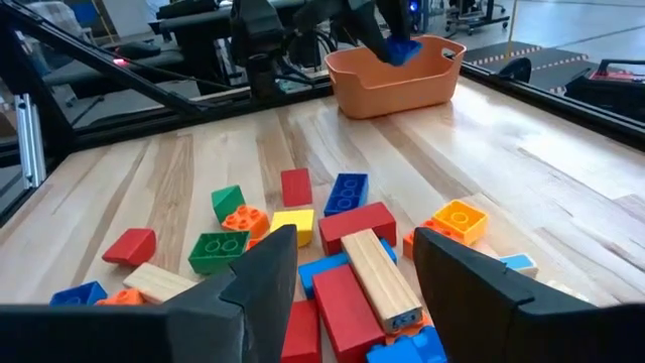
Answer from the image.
Gripper frame: the red block seen at (x=355, y=331)'s up/down offset from the tool axis?
a) 9.3 cm down b) 9.3 cm up
a
Determine whether the gripper is lined up with the blue block seen at (x=348, y=197) to a tolerance of 4 cm.
a) No b) Yes
a
What depth does the camera see the blue block seen at (x=348, y=197) at?
a) 31.6 cm b) 14.7 cm
a
whats the distance to the green block seen at (x=227, y=198) from the gripper fingers
a) 24.8 cm b) 12.8 cm c) 93.7 cm d) 48.3 cm
a
How far does the hand need to go straight ahead to be even with the red block seen at (x=355, y=331)?
a) 3.3 cm b) 5.3 cm c) 8.6 cm
b
